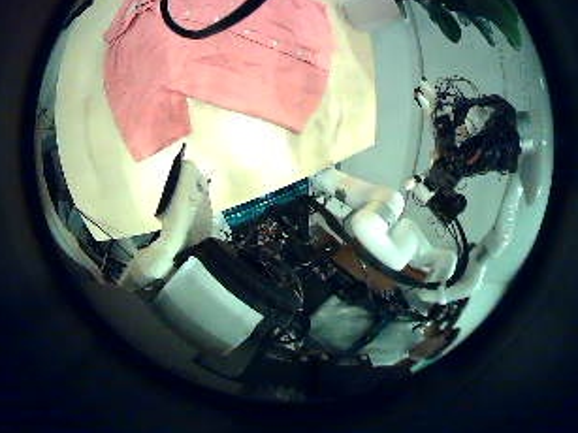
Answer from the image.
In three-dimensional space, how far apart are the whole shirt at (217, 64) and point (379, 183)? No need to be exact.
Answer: 145 centimeters
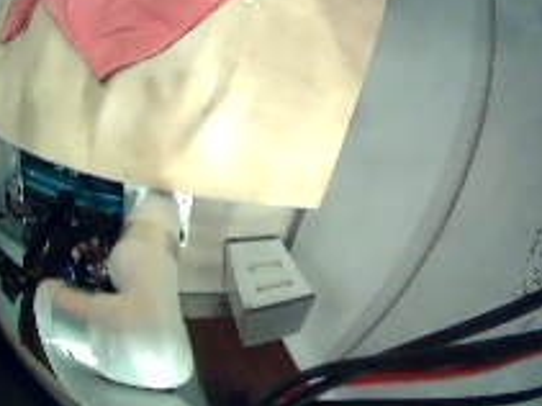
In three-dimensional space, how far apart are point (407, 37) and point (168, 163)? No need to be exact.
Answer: 107 centimeters
